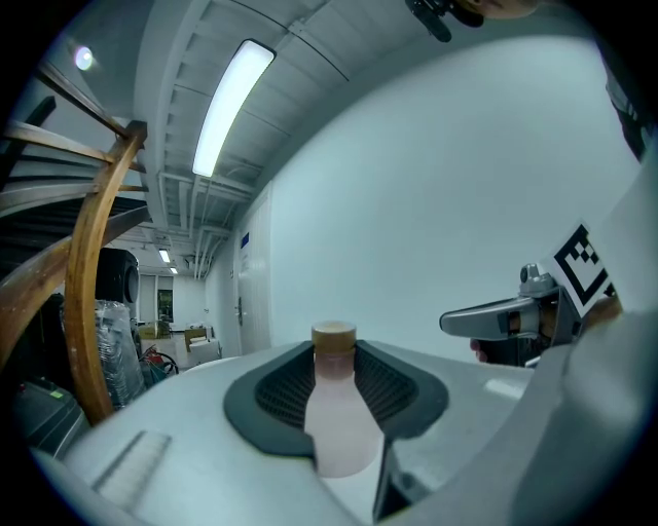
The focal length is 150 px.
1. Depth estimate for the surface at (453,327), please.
14.0 cm
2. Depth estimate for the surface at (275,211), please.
111.0 cm
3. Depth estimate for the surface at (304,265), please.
80.7 cm
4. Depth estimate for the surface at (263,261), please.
116.8 cm
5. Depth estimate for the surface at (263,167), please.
145.2 cm
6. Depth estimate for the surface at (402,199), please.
47.9 cm
